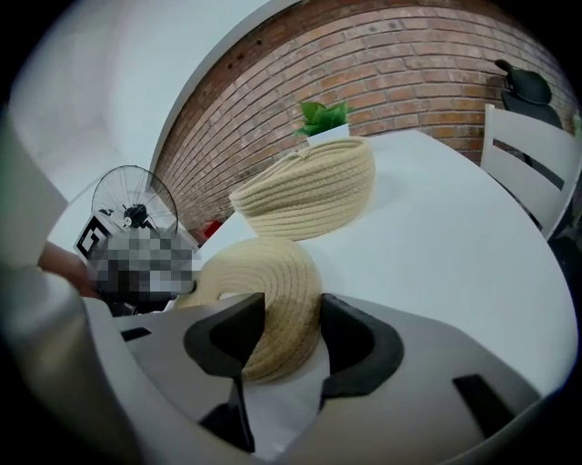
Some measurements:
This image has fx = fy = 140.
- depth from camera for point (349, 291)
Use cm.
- Its depth is about 10.5 cm.
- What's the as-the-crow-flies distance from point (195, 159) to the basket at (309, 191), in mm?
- About 1294 mm apart.
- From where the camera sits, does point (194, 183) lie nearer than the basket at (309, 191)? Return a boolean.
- false
